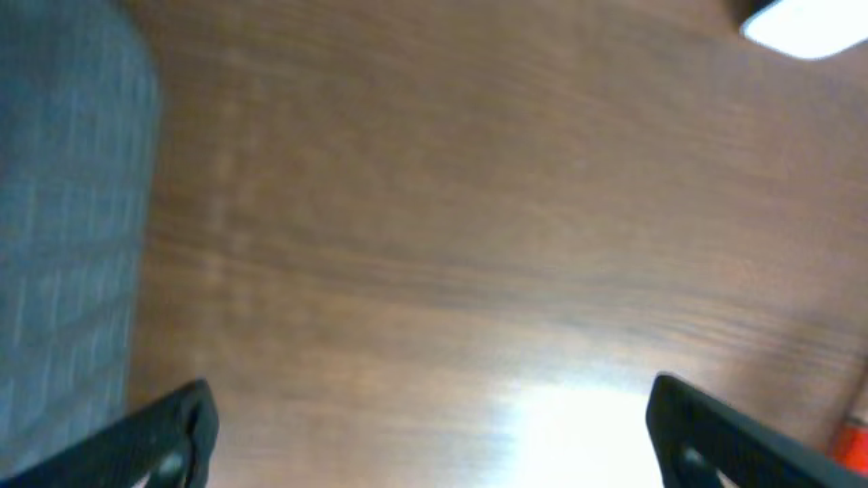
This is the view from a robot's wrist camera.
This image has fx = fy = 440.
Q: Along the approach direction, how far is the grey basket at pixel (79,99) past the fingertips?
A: ~12.9 cm
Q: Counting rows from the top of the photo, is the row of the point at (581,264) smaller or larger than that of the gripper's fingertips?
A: smaller
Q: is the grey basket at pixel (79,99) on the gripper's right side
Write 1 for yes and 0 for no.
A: 0
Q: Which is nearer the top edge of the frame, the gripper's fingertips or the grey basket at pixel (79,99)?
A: the grey basket at pixel (79,99)
